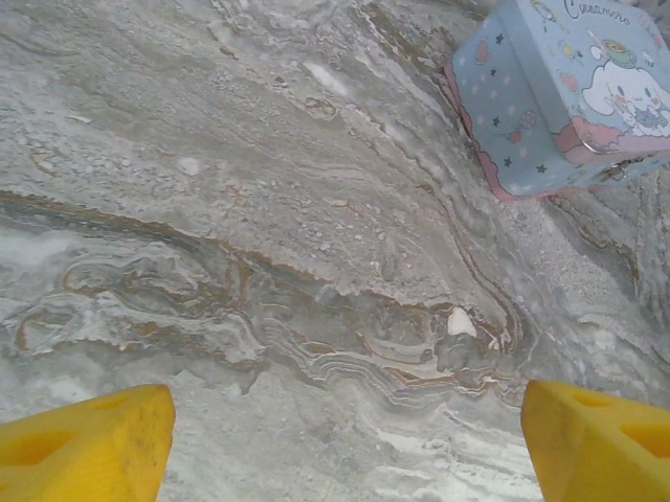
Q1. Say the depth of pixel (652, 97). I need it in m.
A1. 0.293 m from the camera.

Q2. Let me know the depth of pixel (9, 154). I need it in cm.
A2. That's 17.9 cm.

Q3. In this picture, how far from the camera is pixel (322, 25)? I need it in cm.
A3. Approximately 28.5 cm.

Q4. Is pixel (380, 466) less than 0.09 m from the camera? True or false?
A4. False

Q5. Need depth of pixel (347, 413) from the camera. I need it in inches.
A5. Maybe 8.0 in.

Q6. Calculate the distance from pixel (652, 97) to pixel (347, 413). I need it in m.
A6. Roughly 0.307 m in a straight line.

